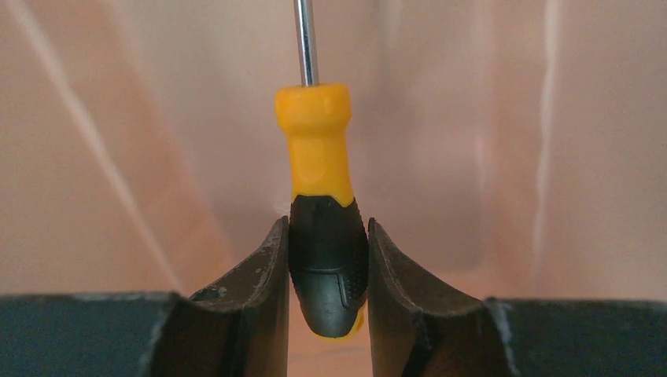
**Question:** The screwdriver within 6 cm of the fingers' ends? (Y/N)
**Answer:** Y

